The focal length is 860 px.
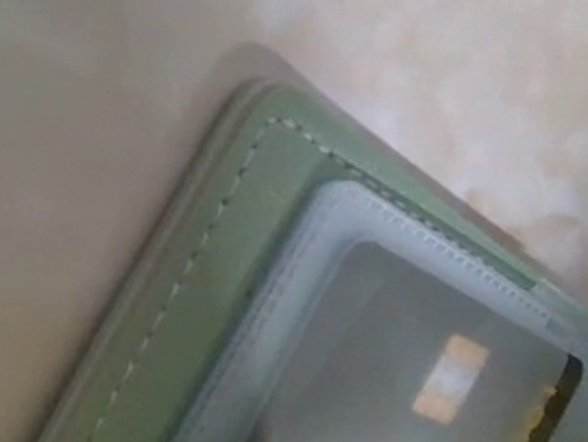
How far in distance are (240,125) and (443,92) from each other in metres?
0.029

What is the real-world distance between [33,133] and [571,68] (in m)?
0.072

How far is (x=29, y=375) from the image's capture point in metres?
0.080

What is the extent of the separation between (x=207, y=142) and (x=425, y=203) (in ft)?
0.110

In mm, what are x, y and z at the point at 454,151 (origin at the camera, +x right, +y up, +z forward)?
(19, 8, 105)

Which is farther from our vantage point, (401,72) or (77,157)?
(401,72)

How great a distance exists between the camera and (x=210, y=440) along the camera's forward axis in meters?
0.092

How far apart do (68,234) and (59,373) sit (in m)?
0.015

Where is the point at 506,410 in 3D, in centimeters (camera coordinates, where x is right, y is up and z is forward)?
(3.0, -2.7, 12.2)

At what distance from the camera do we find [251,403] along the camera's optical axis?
0.094 m

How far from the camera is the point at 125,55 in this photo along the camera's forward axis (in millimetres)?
74

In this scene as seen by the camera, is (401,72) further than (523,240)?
No

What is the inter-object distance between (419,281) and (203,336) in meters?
0.029

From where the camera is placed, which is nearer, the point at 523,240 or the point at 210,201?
the point at 210,201

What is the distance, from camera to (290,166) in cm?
8.8

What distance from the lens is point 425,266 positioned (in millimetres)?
103

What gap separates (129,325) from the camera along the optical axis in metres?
0.083

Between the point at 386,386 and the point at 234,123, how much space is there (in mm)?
41

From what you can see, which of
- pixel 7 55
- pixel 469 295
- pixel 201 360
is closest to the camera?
pixel 7 55

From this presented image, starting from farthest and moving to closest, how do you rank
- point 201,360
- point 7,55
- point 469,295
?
1. point 469,295
2. point 201,360
3. point 7,55

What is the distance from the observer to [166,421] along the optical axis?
88mm

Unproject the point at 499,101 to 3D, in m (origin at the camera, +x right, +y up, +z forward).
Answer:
(0.025, 0.015, 0.107)

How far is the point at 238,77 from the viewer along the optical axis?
82 mm
